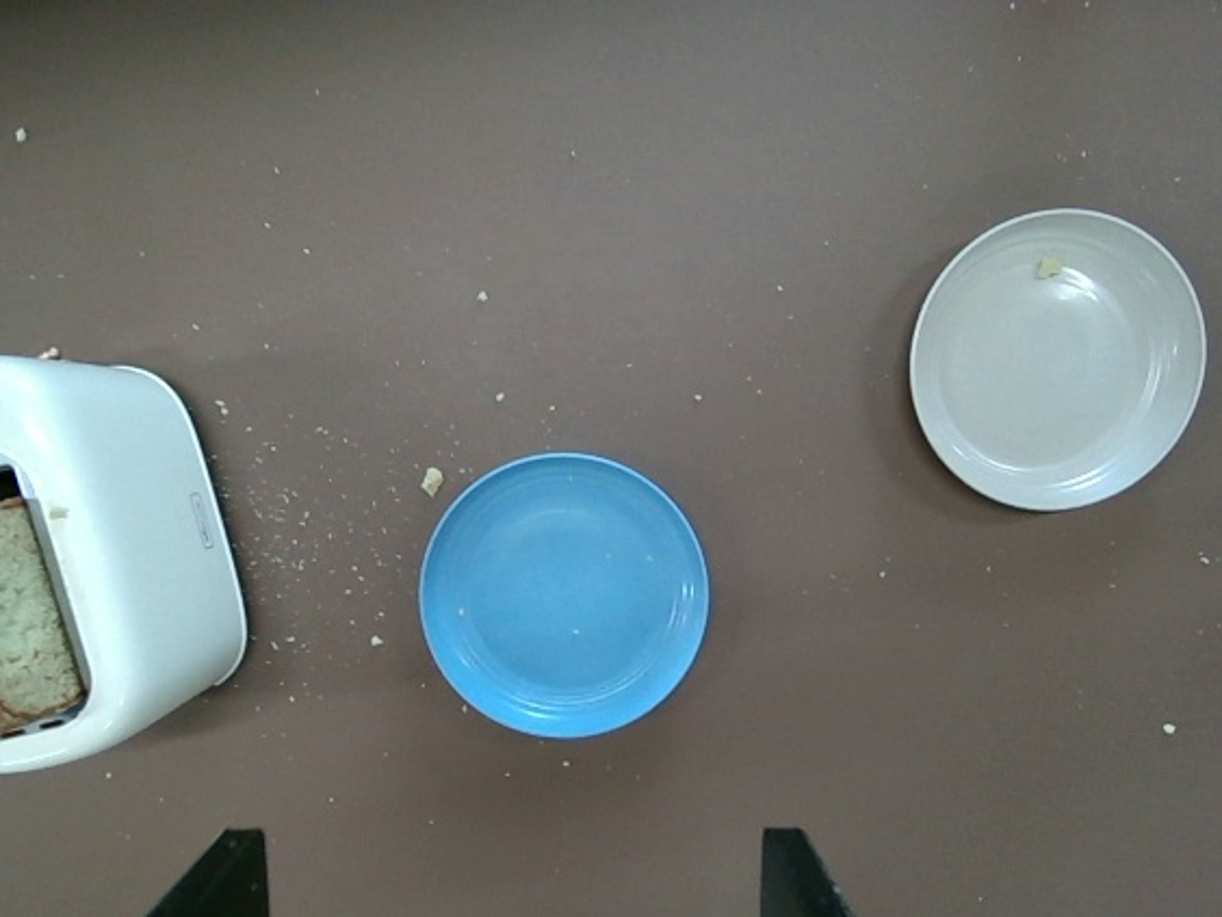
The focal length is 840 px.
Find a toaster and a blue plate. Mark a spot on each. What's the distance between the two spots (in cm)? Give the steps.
Toaster: at (94, 443), depth: about 45.2 cm
Blue plate: at (566, 575), depth: about 58.9 cm
Offset across the image: about 26.8 cm
Depth offset = 58.9 - 45.2 = 13.7 cm
Total distance = sqrt(offset across the image^2 + depth offset^2) = sqrt(26.8^2 + 13.7^2) = 30.1 cm
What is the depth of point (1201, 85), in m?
0.554
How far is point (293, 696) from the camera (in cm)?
60.6
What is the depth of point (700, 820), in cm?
61.5
